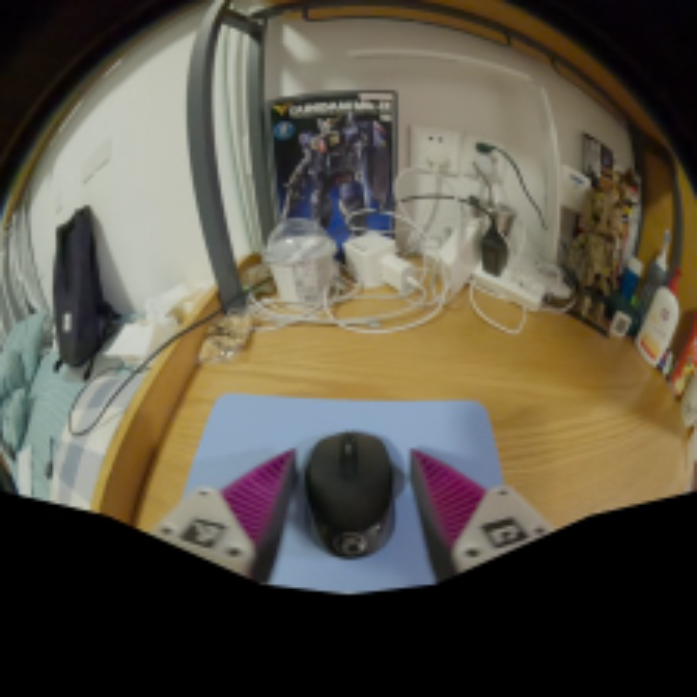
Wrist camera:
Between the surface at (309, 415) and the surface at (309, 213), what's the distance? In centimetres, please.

31.6

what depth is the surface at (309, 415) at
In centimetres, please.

24.2

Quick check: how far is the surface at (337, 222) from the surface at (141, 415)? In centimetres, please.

38.0

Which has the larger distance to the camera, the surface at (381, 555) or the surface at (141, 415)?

surface at (141, 415)

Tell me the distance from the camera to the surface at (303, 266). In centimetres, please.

31.7

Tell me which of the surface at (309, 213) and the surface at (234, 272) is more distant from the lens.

surface at (309, 213)

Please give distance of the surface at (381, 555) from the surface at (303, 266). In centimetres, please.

30.8

